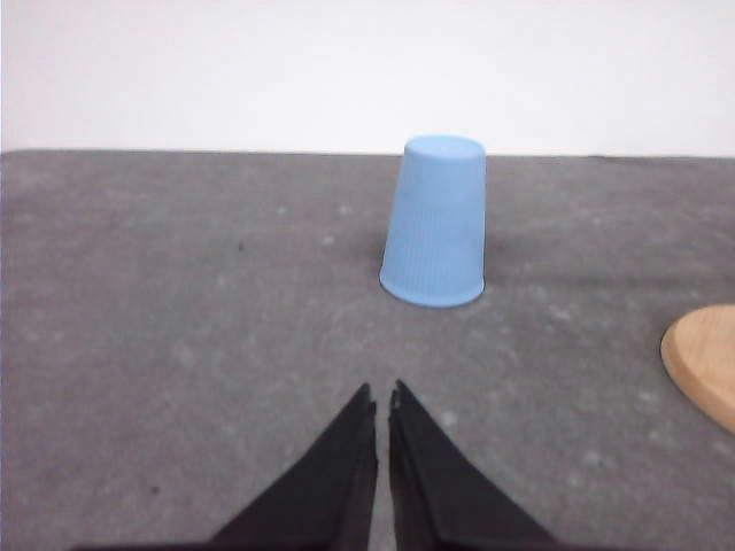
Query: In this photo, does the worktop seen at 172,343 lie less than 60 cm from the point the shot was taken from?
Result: Yes.
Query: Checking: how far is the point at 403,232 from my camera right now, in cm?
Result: 38.4 cm.
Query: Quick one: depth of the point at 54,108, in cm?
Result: 66.1 cm.
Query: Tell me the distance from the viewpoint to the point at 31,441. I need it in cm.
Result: 26.9 cm.
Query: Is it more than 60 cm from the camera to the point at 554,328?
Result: No.
